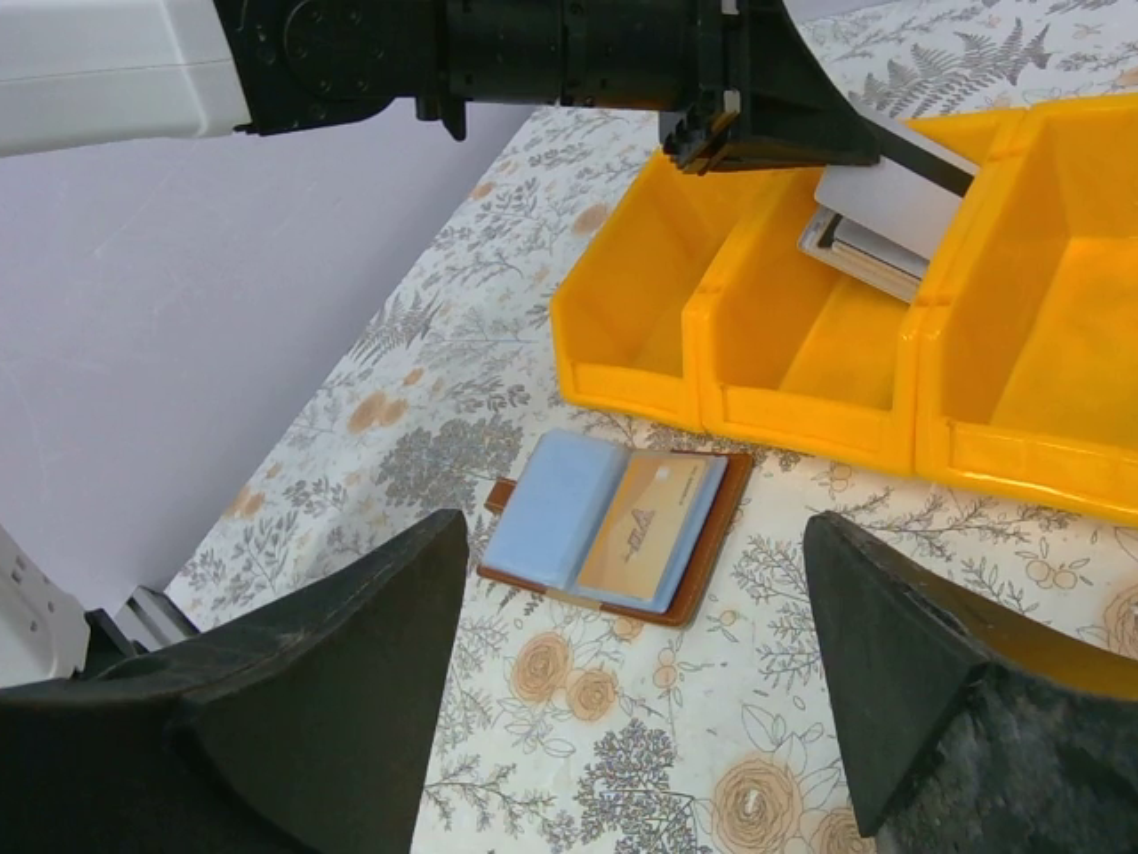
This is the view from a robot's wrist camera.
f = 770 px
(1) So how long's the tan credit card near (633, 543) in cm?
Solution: Roughly 8.6cm
